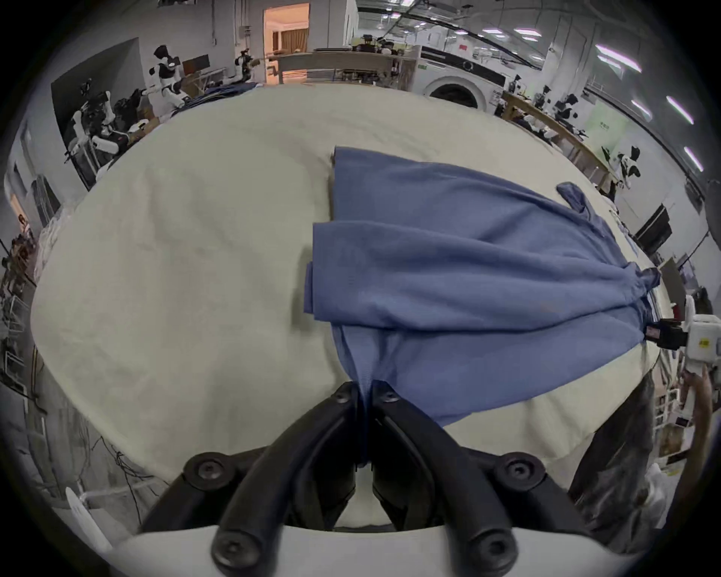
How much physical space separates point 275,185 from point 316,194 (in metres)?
0.045

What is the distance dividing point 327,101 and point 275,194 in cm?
37.6

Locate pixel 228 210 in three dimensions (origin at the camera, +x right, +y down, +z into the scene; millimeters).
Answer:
(-119, -70, 160)

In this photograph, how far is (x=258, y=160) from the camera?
0.201 m

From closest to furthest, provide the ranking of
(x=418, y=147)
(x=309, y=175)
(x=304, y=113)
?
(x=309, y=175)
(x=418, y=147)
(x=304, y=113)

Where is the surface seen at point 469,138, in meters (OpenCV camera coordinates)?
(0.220, -0.304, 0.327)

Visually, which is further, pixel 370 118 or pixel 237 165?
pixel 370 118

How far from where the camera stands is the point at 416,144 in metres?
0.262

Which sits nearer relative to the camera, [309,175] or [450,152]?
[309,175]

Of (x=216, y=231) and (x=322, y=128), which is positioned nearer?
(x=216, y=231)

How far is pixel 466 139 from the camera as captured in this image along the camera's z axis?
31.7cm

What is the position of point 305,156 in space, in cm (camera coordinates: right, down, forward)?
(-6.3, -15.2, 21.0)

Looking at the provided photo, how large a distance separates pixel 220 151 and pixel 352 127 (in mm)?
199

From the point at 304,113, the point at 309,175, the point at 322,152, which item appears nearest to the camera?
the point at 309,175

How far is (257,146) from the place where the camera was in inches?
8.67

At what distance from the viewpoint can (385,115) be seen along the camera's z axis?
32.3 cm

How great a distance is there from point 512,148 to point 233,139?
59.8 centimetres

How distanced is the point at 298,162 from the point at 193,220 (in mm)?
124

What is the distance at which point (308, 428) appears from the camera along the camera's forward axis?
7.1cm

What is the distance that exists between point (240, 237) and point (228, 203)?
0.164 ft

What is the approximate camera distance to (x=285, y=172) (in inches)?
7.53

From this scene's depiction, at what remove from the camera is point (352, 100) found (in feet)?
1.210

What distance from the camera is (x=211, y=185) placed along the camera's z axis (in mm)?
177
